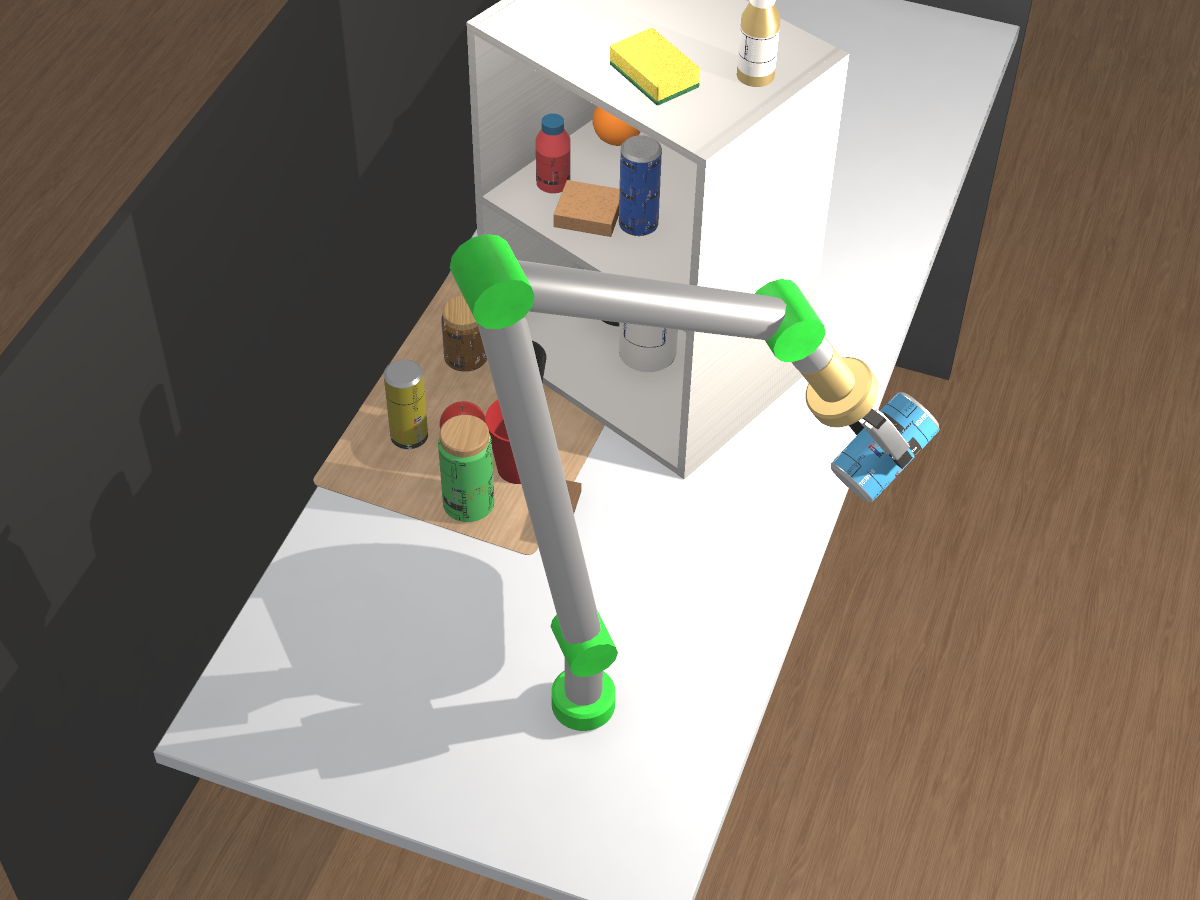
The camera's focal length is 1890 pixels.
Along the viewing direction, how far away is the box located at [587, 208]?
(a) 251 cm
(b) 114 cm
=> (a)
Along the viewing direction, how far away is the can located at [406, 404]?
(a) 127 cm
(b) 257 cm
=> (b)
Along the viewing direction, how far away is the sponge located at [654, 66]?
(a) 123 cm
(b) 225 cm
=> (b)
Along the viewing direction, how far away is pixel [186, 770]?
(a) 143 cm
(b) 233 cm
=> (b)
